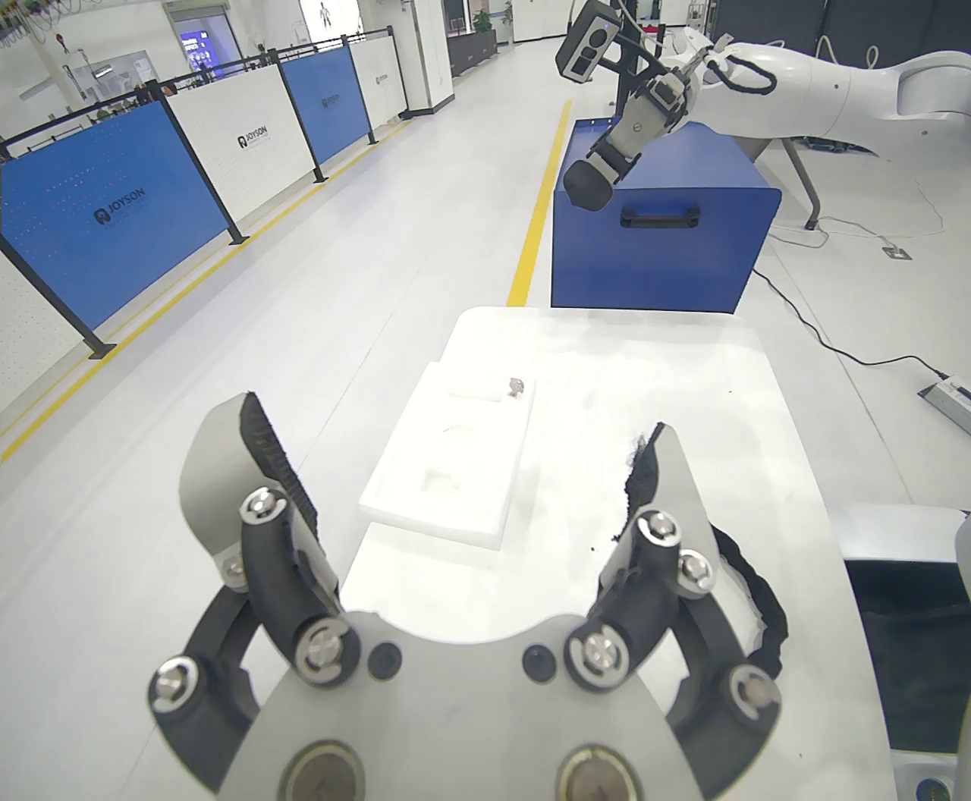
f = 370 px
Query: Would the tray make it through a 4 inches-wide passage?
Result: no
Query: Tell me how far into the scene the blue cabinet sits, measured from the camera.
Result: 28.4 inches
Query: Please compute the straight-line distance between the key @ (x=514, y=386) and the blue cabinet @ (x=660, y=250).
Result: 17.1 inches
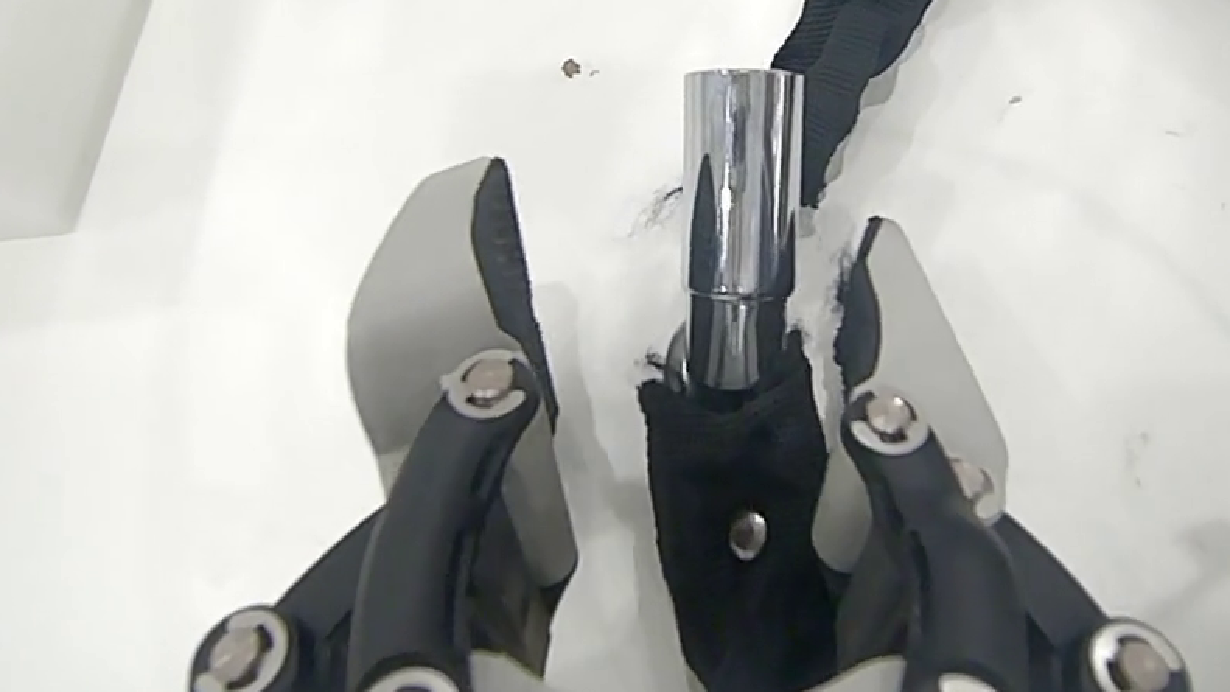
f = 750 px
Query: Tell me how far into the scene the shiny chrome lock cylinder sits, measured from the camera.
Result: 4.2 inches
